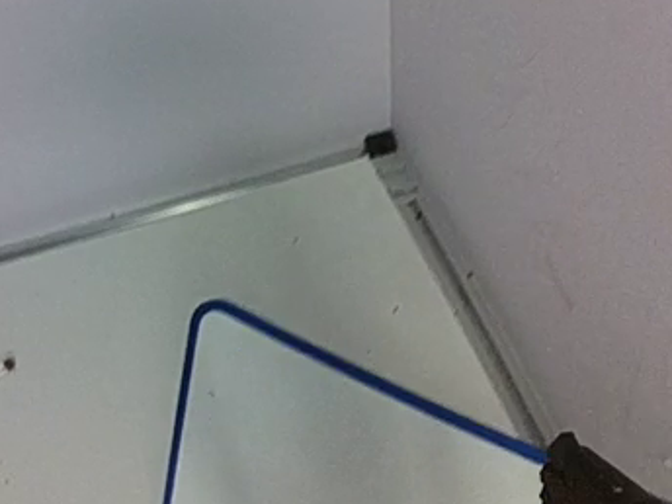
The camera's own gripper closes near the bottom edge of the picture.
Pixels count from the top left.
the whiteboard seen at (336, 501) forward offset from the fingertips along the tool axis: 5.7 inches.
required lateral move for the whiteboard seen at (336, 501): Right.
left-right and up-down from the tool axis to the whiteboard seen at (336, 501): Right 1.5 inches / down 8.3 inches.
